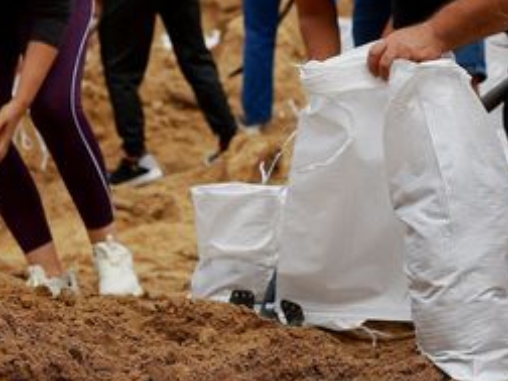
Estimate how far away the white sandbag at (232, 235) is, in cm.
430.9
